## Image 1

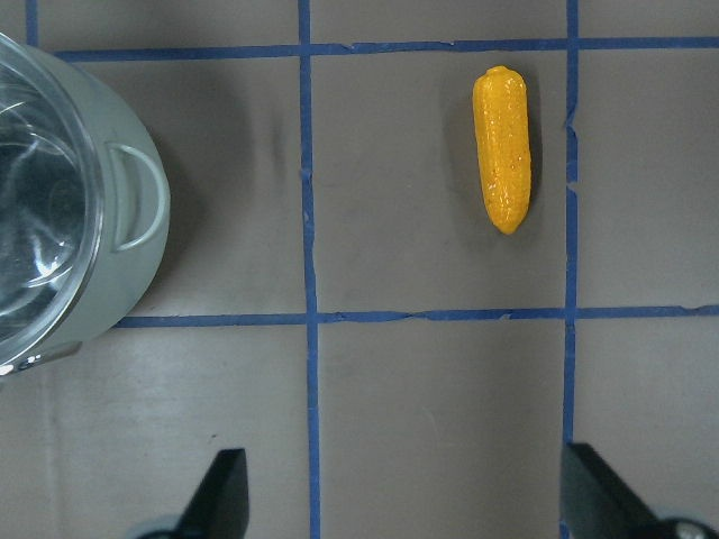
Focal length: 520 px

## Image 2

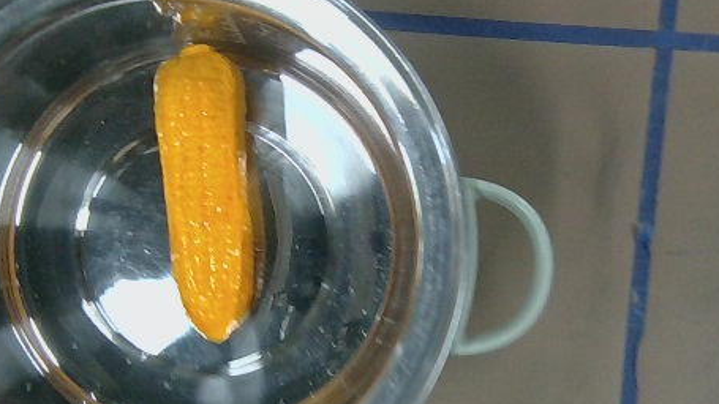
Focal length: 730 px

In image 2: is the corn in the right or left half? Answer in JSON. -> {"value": "left"}
